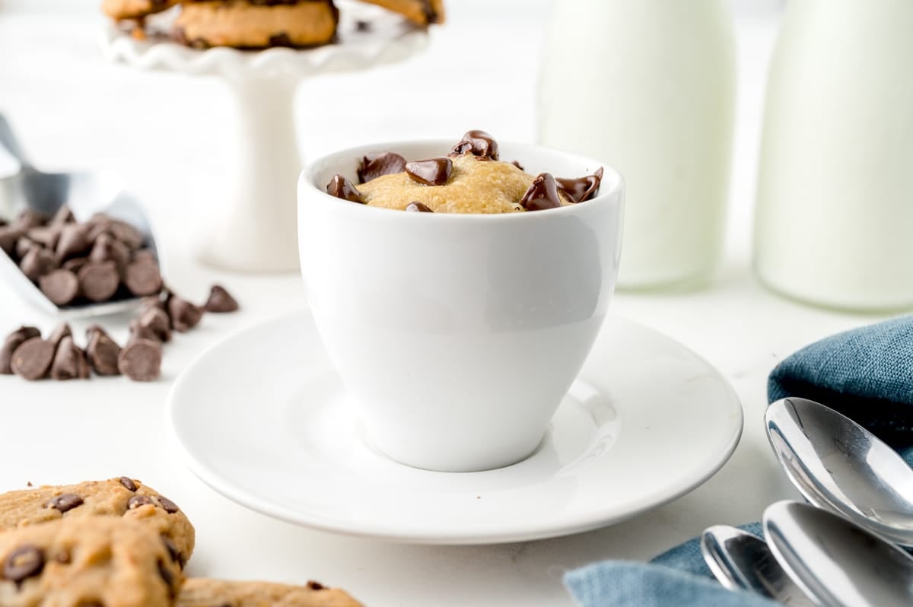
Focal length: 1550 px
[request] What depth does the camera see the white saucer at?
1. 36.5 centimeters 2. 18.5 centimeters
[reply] 1. 36.5 centimeters
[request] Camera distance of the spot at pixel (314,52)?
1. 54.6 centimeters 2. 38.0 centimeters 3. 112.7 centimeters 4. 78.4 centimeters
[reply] 1. 54.6 centimeters
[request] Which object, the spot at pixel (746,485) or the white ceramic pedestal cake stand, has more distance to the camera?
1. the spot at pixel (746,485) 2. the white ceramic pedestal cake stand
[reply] 2. the white ceramic pedestal cake stand
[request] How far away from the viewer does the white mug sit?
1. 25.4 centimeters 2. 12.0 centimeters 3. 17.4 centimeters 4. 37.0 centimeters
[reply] 4. 37.0 centimeters
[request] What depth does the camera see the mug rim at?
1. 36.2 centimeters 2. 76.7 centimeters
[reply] 1. 36.2 centimeters
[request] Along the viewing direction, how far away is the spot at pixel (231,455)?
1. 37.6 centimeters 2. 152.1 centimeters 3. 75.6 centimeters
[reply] 1. 37.6 centimeters
